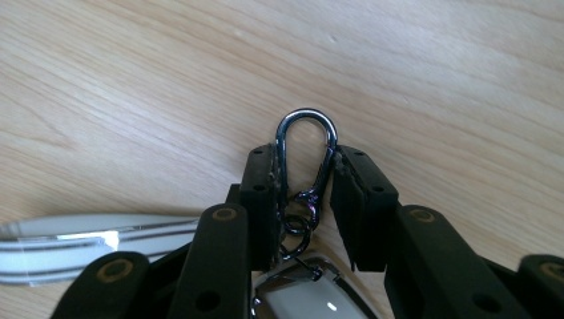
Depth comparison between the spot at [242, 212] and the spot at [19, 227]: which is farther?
The spot at [19, 227]
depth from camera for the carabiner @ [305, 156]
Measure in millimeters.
100 mm
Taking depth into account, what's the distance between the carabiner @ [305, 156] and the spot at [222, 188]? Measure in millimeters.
34 mm
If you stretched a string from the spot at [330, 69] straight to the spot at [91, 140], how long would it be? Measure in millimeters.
91 mm
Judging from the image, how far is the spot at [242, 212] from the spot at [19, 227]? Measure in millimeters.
81 mm
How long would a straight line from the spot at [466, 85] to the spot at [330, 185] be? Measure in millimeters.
60 mm
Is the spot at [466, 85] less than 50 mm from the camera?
No
